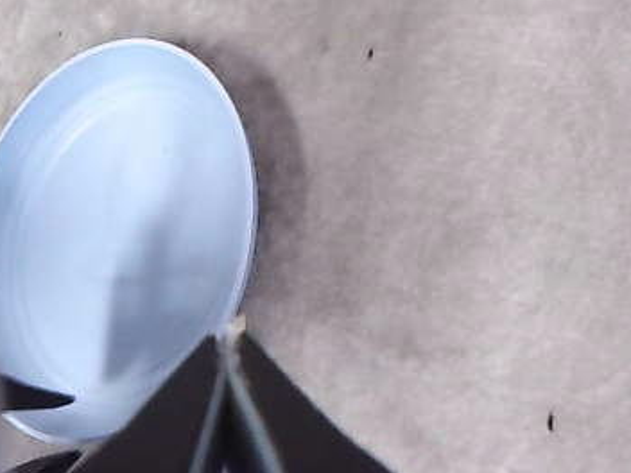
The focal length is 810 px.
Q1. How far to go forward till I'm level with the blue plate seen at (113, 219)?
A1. Still 11.0 inches.

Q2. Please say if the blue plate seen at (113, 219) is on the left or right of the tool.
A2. left

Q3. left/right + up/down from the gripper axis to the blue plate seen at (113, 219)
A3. It's 2.4 inches to the left and 3.7 inches down in the gripper's frame.

